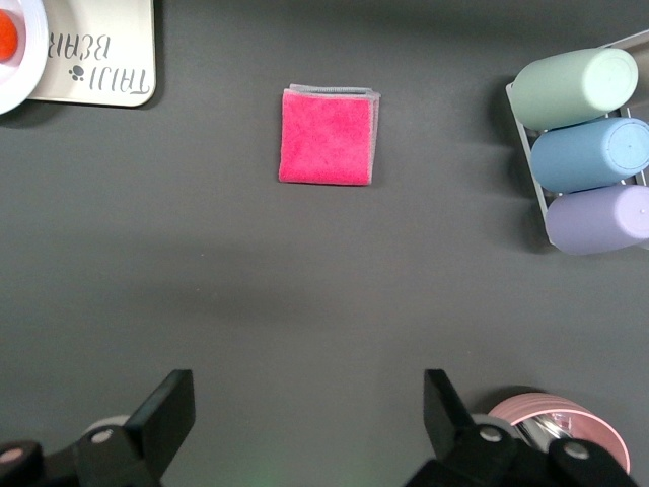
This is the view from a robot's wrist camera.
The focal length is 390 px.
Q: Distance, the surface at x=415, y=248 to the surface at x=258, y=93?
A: about 0.293 metres
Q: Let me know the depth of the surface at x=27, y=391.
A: about 0.614 metres
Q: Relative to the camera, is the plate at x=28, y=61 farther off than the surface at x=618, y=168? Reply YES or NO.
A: YES
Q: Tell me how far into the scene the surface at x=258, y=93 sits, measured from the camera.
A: about 0.505 metres
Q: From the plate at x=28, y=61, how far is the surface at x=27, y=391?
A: about 0.488 metres
